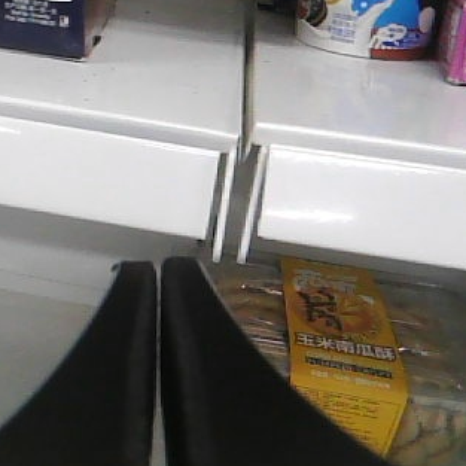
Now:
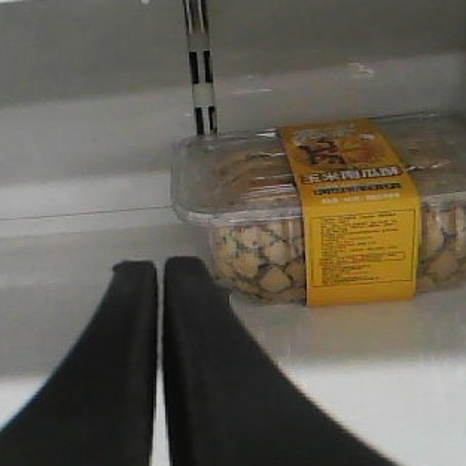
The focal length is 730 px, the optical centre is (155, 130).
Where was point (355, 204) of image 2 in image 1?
[343, 384]
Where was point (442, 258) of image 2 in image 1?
[413, 449]
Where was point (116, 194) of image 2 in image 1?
[103, 274]
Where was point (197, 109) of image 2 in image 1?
hidden
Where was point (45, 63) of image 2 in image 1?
hidden
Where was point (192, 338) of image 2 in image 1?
on the gripper
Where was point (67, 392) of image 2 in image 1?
on the gripper
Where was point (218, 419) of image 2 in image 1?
on the gripper
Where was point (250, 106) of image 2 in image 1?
hidden
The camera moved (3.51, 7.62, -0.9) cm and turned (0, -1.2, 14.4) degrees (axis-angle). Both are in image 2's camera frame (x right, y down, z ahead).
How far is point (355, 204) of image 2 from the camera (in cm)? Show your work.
Same point in image 1: (343, 384)
Lens distortion: small
Without the rotation = (343, 384) rotated by (0, 1.2, -14.4) degrees = (417, 329)
Disparity in y = 329 - 204 = 125 px
Pixels from centre = 329 - 130 = 199 px
Depth = (focal length · move down - pixels from centre · move ahead) / disparity = (730 · 7.62 - 199 · (-0.9)) / 125 = (5562.6 - (-179.1)) / 125 = 5741.7 / 125 = 45.9 cm
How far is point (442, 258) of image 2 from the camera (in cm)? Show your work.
Same point in image 1: (413, 449)
Lens distortion: small
Without the rotation = (413, 449) rotated by (0, 1.2, -14.4) degrees = (502, 375)
Disparity in y = 375 - 258 = 117 px
Pixels from centre = 375 - 130 = 245 px
Depth = (focal length · move down - pixels from centre · move ahead) / disparity = (730 · 7.62 - 245 · (-0.9)) / 117 = (5562.6 - (-220.5)) / 117 = 5783.1 / 117 = 49.4 cm
